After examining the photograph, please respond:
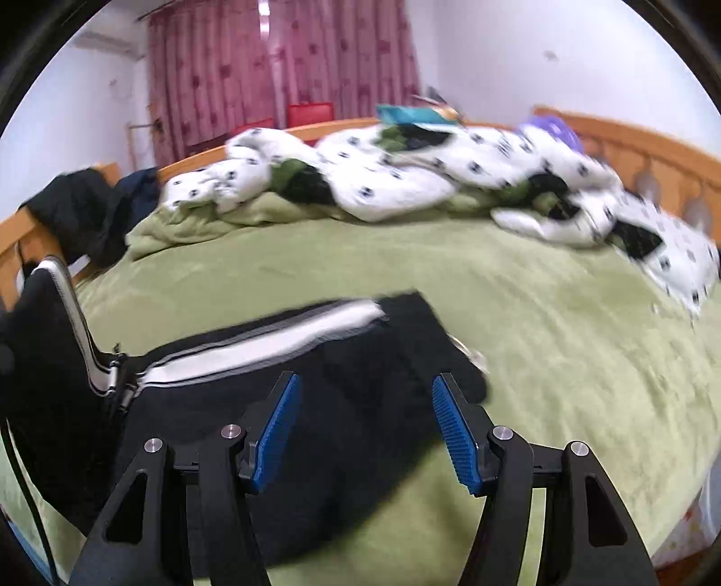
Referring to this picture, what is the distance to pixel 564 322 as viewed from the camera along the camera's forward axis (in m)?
0.301

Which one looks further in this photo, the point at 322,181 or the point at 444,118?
the point at 444,118

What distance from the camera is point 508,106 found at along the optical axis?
1.141 metres

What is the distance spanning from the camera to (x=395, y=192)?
59.1 centimetres

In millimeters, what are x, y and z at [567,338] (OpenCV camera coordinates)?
(251, 39, 279)

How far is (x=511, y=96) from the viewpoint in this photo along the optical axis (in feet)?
3.542

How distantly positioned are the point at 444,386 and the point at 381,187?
57.7cm

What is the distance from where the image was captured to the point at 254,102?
1680mm

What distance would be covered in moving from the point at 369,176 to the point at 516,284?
1.387 feet

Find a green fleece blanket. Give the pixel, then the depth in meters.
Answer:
(541,316), 0.320 meters

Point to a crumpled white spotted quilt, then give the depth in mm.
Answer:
(406, 180), 596 mm

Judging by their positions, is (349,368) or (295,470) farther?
(349,368)

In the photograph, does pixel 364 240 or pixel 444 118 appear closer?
pixel 364 240

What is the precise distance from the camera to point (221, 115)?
1.666m

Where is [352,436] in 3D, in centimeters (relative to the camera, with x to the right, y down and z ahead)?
(-1.1, 10.4, 20.8)

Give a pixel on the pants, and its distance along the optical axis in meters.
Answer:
(361,370), 0.245 meters

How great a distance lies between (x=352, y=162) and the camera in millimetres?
647

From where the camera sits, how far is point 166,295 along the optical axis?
460 mm

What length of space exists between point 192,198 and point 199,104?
1.912 metres

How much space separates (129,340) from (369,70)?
8.151ft
